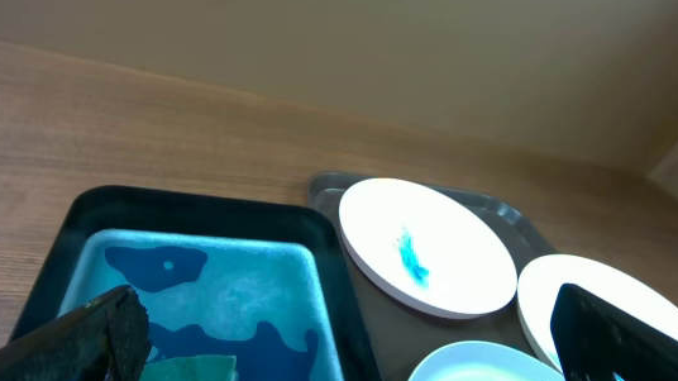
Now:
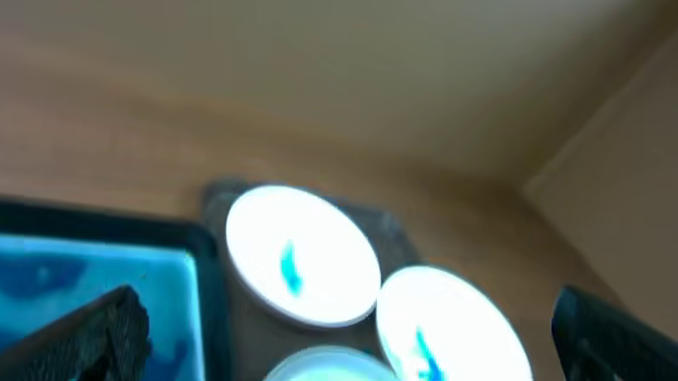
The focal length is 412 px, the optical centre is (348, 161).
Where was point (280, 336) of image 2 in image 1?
[415, 327]
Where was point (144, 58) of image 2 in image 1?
[237, 72]
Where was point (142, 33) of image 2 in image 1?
[233, 47]
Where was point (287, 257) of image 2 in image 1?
[406, 247]
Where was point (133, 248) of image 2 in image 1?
[249, 241]
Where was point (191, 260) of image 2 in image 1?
[307, 250]
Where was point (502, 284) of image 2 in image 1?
[658, 275]
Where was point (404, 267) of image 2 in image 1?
[540, 256]
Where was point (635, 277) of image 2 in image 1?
out of view
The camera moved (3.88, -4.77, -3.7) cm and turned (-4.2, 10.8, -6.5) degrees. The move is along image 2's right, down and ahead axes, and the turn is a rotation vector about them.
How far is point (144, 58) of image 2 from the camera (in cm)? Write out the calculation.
Same point in image 1: (237, 72)
Lens distortion: small
With the camera's turn undone = (237, 72) rotated by (4.2, -10.8, 6.5) degrees = (159, 14)
Shift in y = 14 − 58 = -44 px
Pixels from centre = 14 − 161 = -147 px
Depth = (focal length × move down − pixels from centre × move ahead) / shift = (412 × (-4.77) − (-147) × (-3.7)) / (-44) = (-1965.24 − 543.9) / (-44) = -2509.14 / (-44) = 57.0 cm
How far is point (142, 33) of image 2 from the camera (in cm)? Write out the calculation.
Same point in image 1: (233, 47)
Lens distortion: small
With the camera's turn undone = (233, 47) rotated by (4.2, -10.8, 6.5) degrees = (157, -14)
Shift in y = -14 − 33 = -47 px
Pixels from centre = -14 − 161 = -175 px
Depth = (focal length × move down − pixels from centre × move ahead) / shift = (412 × (-4.77) − (-175) × (-3.7)) / (-47) = (-1965.24 − 647.5) / (-47) = -2612.74 / (-47) = 55.6 cm
